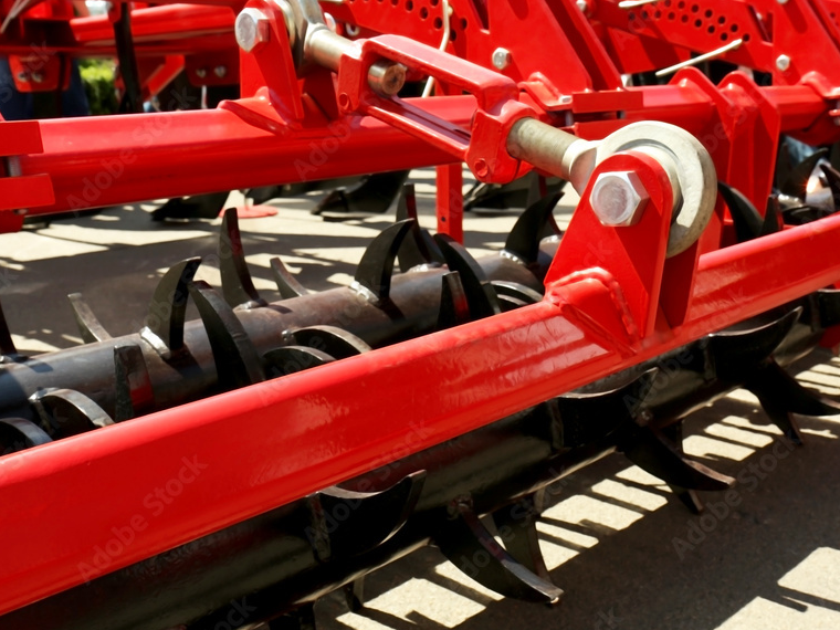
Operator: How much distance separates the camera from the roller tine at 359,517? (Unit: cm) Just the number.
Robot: 166
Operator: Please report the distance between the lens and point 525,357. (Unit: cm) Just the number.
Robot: 155
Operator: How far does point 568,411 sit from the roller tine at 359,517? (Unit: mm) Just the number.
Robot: 377
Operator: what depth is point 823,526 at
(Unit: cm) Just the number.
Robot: 229
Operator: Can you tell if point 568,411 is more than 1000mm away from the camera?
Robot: yes
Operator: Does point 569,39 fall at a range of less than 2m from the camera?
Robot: no
